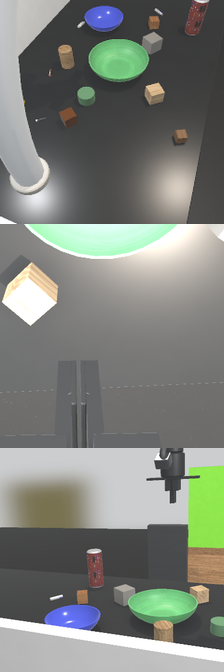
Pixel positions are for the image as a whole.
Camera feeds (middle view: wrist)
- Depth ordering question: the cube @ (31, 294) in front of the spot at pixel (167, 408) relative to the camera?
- Yes
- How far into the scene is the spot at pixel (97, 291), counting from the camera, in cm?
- Estimated at 45.1 centimeters.
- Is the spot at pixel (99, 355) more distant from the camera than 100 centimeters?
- No
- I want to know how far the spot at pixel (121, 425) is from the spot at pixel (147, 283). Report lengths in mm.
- Around 1074 millimeters.
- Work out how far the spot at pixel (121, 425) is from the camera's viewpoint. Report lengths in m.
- I'd say 1.453 meters.
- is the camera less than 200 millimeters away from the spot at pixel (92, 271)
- No
